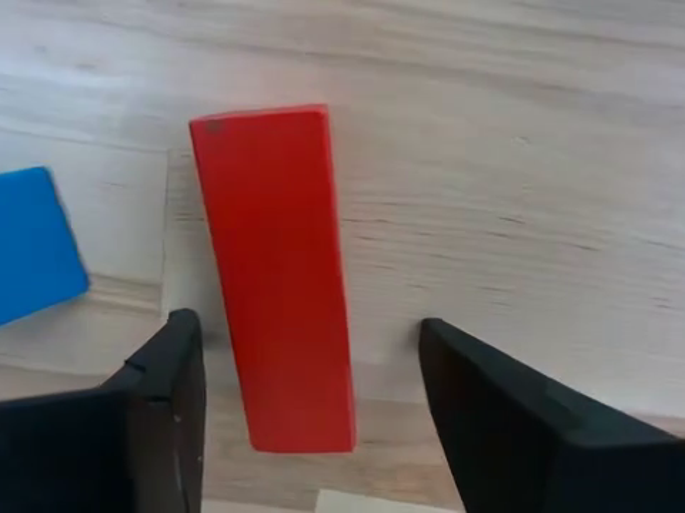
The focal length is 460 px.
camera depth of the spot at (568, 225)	9.6 centimetres.
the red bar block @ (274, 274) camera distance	8.7 centimetres.
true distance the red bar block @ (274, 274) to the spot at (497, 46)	5.7 centimetres.
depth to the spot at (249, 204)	8.2 centimetres.
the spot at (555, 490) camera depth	5.9 centimetres.
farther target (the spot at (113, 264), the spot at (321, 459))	The spot at (321, 459).
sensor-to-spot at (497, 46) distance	8.3 centimetres.
